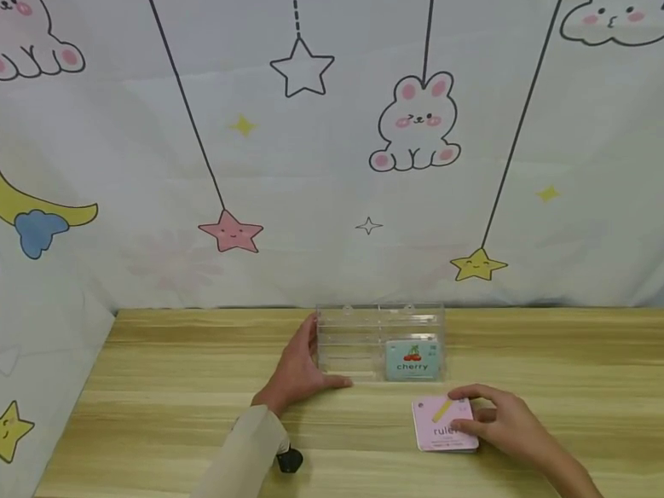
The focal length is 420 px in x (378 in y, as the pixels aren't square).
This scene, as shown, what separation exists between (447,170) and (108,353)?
657 millimetres

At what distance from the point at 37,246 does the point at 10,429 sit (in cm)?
28.4

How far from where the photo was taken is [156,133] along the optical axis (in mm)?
518

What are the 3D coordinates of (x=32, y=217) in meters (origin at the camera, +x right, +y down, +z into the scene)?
(-0.446, -0.052, 0.586)

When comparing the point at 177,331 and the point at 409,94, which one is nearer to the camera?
the point at 409,94

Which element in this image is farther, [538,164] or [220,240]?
[220,240]

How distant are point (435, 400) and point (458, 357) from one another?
0.095 meters

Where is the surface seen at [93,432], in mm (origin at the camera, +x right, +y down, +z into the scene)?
(-368, 315, 610)

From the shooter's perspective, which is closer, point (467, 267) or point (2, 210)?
point (2, 210)

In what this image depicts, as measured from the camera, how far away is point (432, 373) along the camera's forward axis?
0.662 metres

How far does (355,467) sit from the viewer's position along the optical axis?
57.6 centimetres

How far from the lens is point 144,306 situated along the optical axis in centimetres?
78.1

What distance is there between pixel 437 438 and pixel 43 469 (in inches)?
22.46

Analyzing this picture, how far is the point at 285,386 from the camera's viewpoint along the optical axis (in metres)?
0.597

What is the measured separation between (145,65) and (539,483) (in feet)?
2.487

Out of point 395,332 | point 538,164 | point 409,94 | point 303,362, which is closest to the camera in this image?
point 409,94

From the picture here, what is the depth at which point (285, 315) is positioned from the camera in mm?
780

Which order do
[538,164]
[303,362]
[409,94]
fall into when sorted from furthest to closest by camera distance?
[303,362], [538,164], [409,94]

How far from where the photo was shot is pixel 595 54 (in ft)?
1.495

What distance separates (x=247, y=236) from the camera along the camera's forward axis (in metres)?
0.659

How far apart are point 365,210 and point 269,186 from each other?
0.148 metres

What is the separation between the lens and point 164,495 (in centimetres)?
54.1

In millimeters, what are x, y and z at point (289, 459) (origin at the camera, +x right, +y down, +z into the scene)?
(-56, 305, 537)
